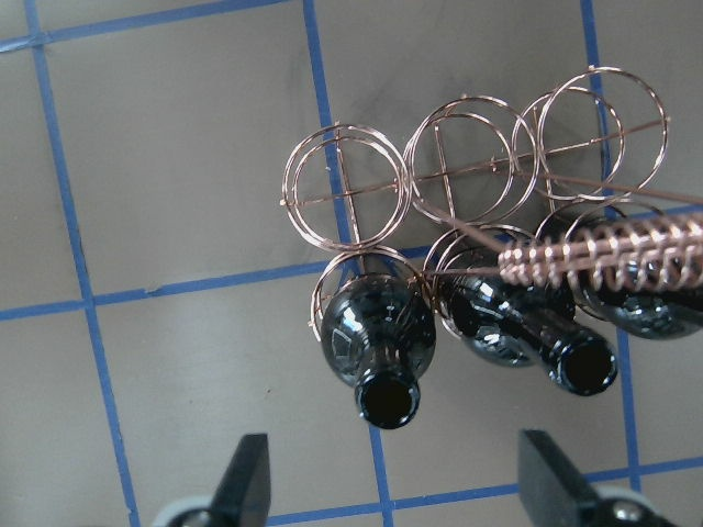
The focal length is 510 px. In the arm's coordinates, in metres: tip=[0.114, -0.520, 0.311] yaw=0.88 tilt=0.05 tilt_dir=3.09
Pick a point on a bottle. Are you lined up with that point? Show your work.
Bottle: at (377, 329)
Spot straight below the gripper: (386, 397)
Error right in the image ≈ -0.003 m
Error up in the image ≈ 0.017 m
Image right, in the arm's axes = (cos(yaw), sin(yaw)) = (cos(0.88), sin(0.88)) = (0.637, 0.771)
Image up, in the arm's axes = (-sin(yaw), cos(yaw)) = (-0.771, 0.637)
Move = error right × image right + error up × image up = -0.003 × (0.637, 0.771) + 0.017 × (-0.771, 0.637) = (-0.015, 0.009) m
Goal = tip + move = (0.114, -0.520) + (-0.015, 0.009) = (0.099, -0.511) m
Length of the move = √((-0.015)² + 0.009²) = 0.017 m
Lined up (within 0.02 m)? 0.017 < 0.02, so yes
